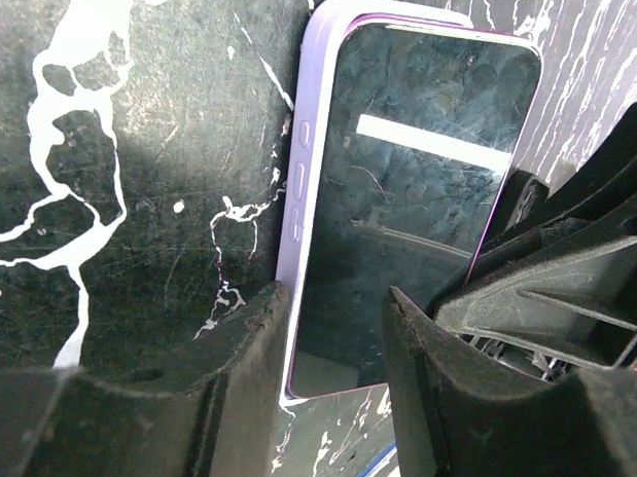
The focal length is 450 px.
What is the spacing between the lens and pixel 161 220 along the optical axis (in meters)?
0.11

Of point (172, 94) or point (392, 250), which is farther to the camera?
point (392, 250)

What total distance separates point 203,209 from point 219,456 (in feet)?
0.23

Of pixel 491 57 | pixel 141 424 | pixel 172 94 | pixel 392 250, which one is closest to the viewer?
pixel 141 424

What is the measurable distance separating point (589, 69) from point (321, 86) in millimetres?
298

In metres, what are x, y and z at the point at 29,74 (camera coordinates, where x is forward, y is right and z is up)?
(0.078, -0.050, 0.028)

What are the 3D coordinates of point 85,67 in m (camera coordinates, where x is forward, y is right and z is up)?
(0.084, -0.043, 0.032)

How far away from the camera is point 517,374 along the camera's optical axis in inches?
2.84

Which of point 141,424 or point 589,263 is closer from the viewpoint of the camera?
point 141,424

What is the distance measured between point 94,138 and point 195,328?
67mm

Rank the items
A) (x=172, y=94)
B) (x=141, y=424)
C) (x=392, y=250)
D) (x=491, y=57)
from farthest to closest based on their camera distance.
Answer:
(x=392, y=250)
(x=491, y=57)
(x=172, y=94)
(x=141, y=424)

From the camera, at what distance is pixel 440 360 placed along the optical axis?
8.1 centimetres

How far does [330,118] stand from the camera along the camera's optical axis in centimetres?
12.1

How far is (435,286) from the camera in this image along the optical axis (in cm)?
17.4

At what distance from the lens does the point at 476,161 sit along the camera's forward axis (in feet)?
0.49

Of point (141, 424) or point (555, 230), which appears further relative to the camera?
point (555, 230)

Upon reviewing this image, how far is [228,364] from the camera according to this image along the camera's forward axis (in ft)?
0.27

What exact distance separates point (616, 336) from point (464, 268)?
0.229 feet

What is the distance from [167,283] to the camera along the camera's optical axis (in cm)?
12.1

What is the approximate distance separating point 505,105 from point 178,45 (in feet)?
0.33

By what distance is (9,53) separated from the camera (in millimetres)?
75

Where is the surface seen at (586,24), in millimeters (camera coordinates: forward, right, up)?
(270, 169, 135)

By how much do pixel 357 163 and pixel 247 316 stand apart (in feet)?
0.18
